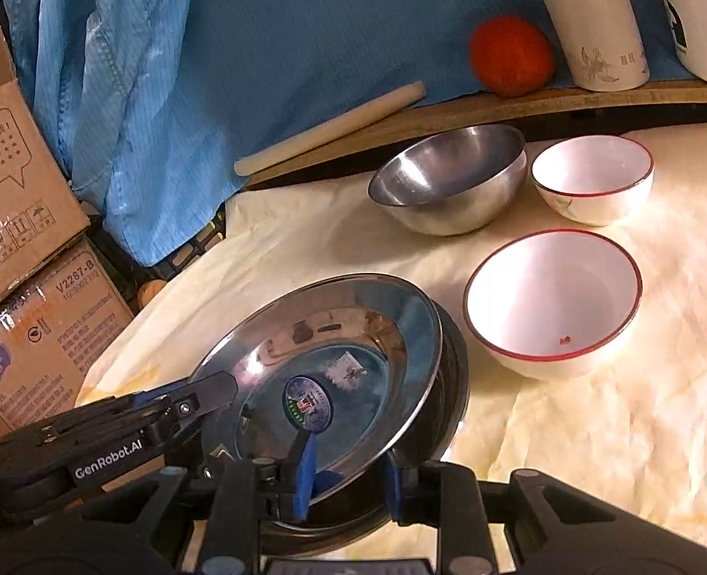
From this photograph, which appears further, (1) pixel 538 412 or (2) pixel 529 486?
(1) pixel 538 412

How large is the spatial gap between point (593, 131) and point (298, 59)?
0.296m

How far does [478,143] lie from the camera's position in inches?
12.56

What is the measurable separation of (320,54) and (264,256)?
0.234 meters

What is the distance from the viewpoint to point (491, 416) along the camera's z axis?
0.195 metres

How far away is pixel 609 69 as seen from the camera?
9.14 inches

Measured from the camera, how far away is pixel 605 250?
0.619 feet

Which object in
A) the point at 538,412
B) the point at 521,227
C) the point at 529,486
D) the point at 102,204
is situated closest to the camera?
the point at 529,486

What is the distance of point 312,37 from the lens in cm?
37.4

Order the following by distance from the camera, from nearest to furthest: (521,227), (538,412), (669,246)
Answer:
(538,412)
(669,246)
(521,227)

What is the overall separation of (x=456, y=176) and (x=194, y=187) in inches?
11.96

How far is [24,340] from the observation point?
13.32 inches

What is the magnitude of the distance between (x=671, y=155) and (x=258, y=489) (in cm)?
35.3

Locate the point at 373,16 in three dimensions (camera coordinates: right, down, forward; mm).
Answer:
(19, -257, 339)

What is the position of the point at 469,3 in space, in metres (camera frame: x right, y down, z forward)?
(0.095, -0.240, 0.284)

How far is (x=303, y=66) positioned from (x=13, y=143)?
308 millimetres

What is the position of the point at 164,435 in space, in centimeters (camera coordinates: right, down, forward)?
(-9.8, 7.4, 19.3)

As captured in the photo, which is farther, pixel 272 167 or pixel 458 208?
pixel 272 167

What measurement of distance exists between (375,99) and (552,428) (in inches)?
13.34

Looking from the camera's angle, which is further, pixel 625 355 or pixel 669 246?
pixel 669 246

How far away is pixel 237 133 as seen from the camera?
471 mm

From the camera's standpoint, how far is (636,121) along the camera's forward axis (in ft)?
0.893

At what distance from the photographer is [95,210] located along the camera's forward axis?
0.410 m
